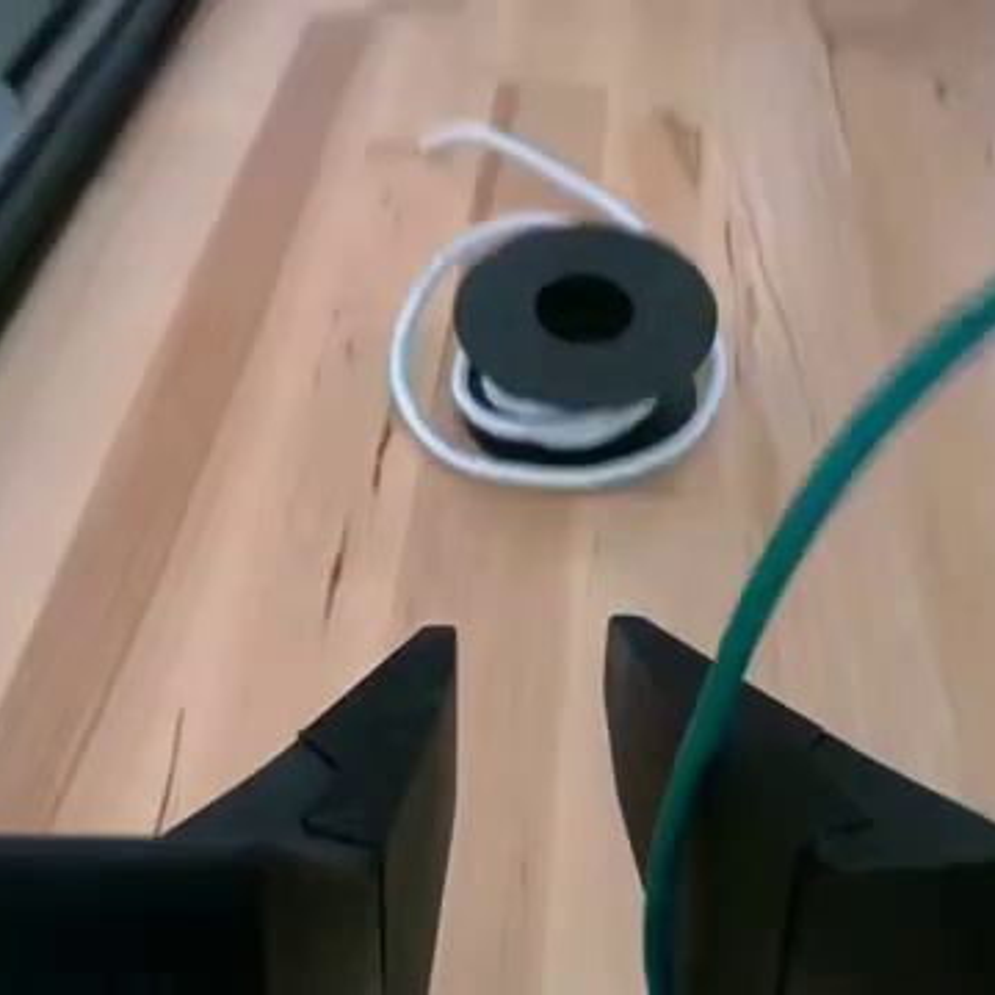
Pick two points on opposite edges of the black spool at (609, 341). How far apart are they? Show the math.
Physical span ≈ 6.2 cm
Opposite edges: (470, 360), (714, 328)
Span in pixels = sqrt((714 - 470)^2 + (360 - 328)^2) = 246 px
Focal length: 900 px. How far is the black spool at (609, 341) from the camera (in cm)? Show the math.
Depth = focal length * physical span / span in pixels = 900 * 6.2 / 246 = 22.7 cm
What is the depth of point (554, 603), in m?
0.221
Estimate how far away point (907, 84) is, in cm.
34.3
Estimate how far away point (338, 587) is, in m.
0.226
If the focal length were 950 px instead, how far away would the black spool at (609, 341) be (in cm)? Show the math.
Depth = focal length * physical span / span in pixels = 950 * 6.2 / 246 = 23.9 cm
